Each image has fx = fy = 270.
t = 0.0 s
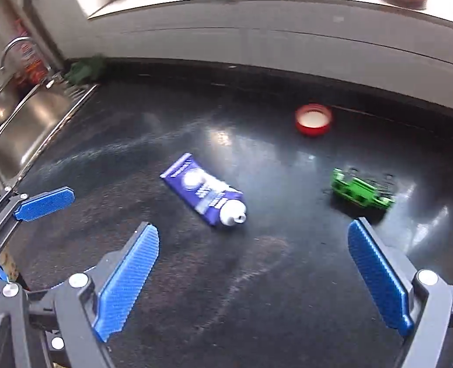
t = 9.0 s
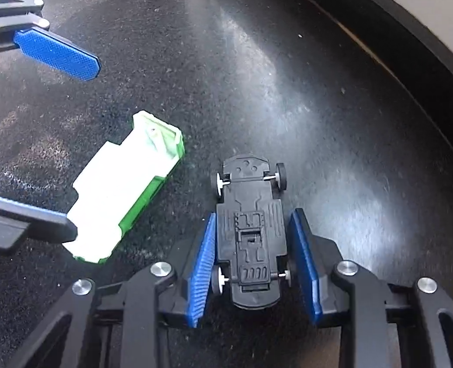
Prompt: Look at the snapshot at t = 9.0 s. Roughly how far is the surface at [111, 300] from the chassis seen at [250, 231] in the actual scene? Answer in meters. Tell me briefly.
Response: Straight line: 0.059 meters.

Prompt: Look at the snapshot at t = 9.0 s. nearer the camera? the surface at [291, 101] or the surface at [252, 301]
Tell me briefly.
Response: It looks like the surface at [252, 301] is nearer.

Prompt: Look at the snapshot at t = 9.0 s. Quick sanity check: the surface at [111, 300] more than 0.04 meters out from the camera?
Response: yes

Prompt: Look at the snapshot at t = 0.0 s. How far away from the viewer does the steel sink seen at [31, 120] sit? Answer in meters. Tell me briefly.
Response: 0.681 meters, roughly.

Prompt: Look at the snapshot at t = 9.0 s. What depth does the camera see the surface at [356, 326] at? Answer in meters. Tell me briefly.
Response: About 0.052 meters.

